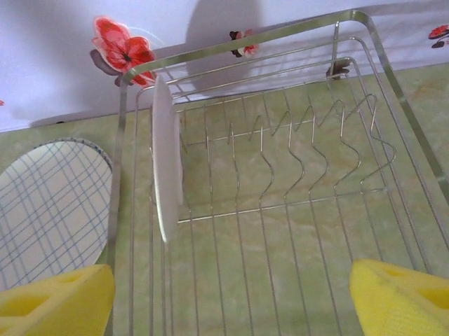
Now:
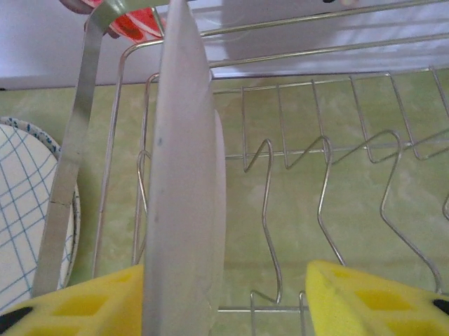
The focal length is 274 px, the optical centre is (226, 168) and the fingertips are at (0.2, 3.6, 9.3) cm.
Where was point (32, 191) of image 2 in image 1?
[89, 176]
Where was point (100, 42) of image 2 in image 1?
[126, 89]
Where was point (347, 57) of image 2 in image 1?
[261, 81]
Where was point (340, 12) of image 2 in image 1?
[247, 61]
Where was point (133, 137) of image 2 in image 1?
[144, 140]
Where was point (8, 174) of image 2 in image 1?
[74, 169]
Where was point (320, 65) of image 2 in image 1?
[249, 87]
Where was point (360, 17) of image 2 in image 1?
[259, 62]
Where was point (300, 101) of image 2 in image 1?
[239, 109]
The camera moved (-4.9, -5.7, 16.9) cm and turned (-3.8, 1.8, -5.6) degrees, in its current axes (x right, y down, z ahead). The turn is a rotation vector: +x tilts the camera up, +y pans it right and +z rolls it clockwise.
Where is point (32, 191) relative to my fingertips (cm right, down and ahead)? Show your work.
Same point in image 1: (89, 176)
Lens distortion: small
Without the rotation = (89, 176) rotated by (3.8, -1.8, 5.6) degrees = (79, 144)
Disparity in x = 79 - 32 = 47 px
Pixels from centre = 79 - 226 = -147 px
Depth = (focal length * move right - pixels from centre * move ahead) / disparity = (274 * (-4.9) - (-147) * 16.9) / 47 = (-1342.6 - (-2484.3)) / 47 = 1141.7 / 47 = 24.3 cm
Right of the camera ~ -17.4 cm
Down from the camera ~ 2.1 cm
From the fingertips = (right, down, depth) - fingertips = (-17.4, 2.1, 24.3) - (0.2, 3.6, 9.3) = (-17.6, -1.5, 15.0) cm
Between the fingers? no
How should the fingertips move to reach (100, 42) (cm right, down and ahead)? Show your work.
Same point in image 1: (126, 89)
Lens distortion: small
Without the rotation = (126, 89) rotated by (3.8, -1.8, 5.6) degrees = (123, 58)
Disparity in x = 123 - 100 = 23 px
Pixels from centre = 123 - 226 = -103 px
Depth = (focal length * move right - pixels from centre * move ahead) / disparity = (274 * (-4.9) - (-103) * 16.9) / 23 = (-1342.6 - (-1740.7)) / 23 = 398.1 / 23 = 17.3 cm
Right of the camera = (x - centre x) * depth / focal length = (100 - 226) * 17.3 / 274 = -8.0 cm
Down from the camera = (y - centre y) * depth / focal length = (42 - 168) * 17.3 / 274 = -8.0 cm
From the fingertips = (right, down, depth) - fingertips = (-8.0, -8.0, 17.3) - (0.2, 3.6, 9.3) = (-8.2, -11.6, 8.0) cm
Between the fingers? no
